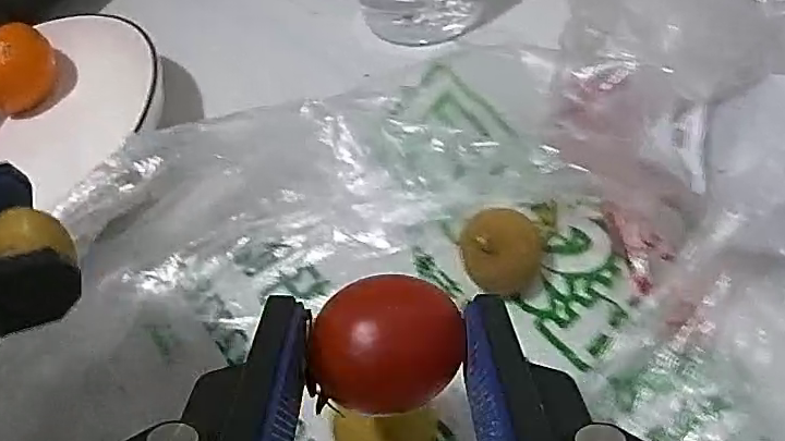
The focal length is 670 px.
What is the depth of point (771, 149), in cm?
15.1
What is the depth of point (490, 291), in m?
0.195
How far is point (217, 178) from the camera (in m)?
0.225
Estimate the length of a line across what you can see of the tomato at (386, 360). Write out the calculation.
Physical size ~ 2.5 cm
Endpoints: (386, 274), (386, 413)
Apparent size = 413 - 274 = 139 px
